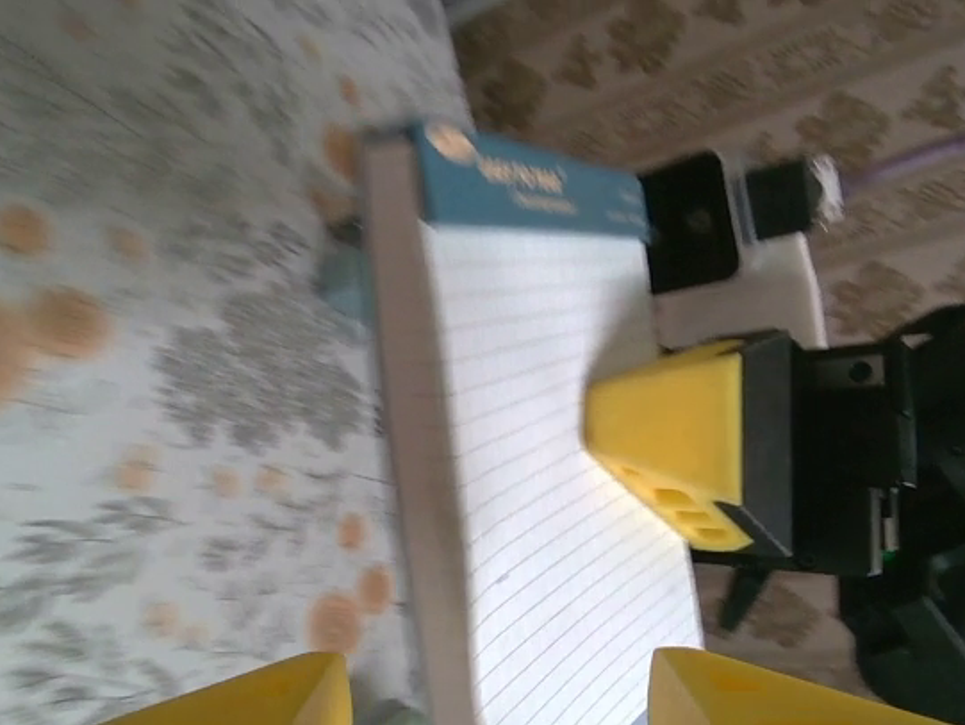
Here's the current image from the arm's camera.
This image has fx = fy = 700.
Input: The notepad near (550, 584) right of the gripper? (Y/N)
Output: Y
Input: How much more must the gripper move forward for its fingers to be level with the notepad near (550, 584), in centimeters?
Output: The remaining forward travel before the fingers are even with the notepad near (550, 584) is 4 cm.
